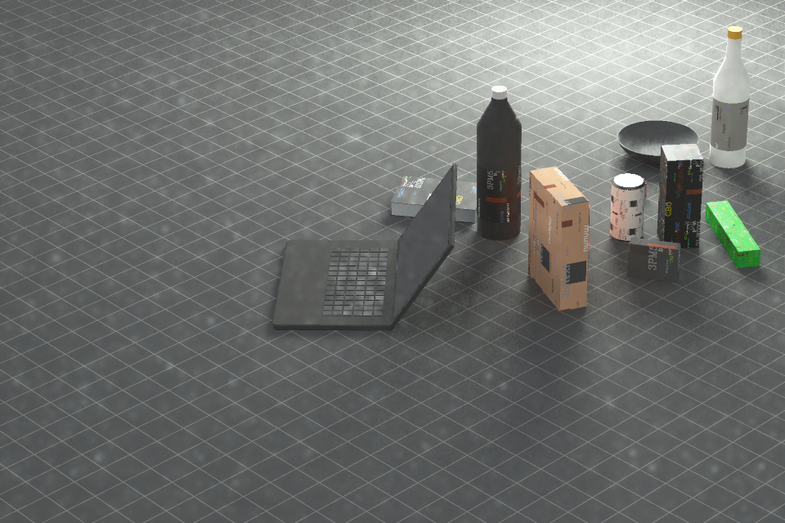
the box seen at (x=680, y=194) camera depth = 4.31m
the laptop seen at (x=365, y=272) depth value = 4.28m
depth to the bowl seen at (x=653, y=136) = 4.78m
